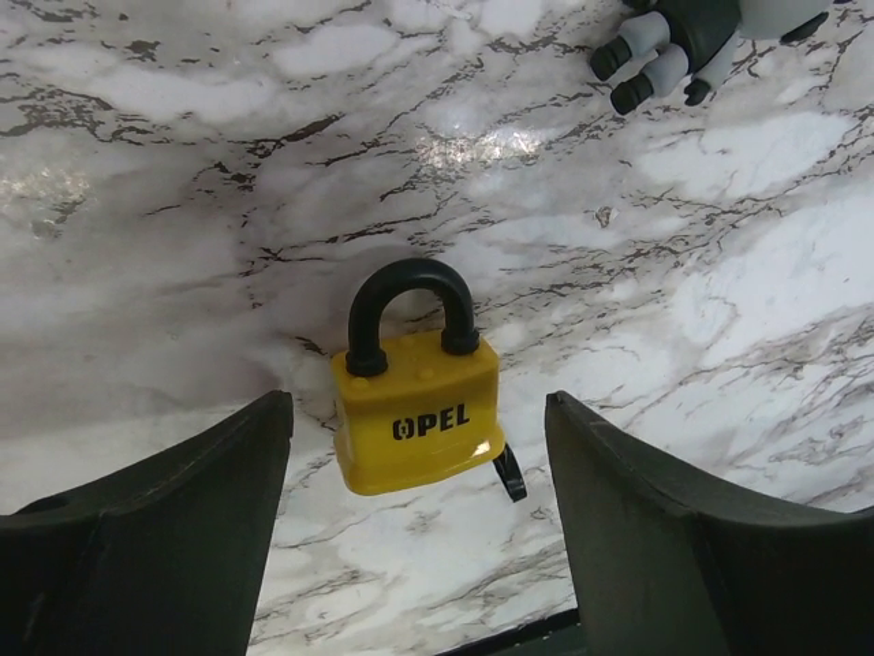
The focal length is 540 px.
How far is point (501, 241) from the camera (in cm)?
14.8
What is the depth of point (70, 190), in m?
0.106
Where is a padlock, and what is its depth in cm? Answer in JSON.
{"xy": [417, 395], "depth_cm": 13.7}
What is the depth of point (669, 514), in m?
0.074
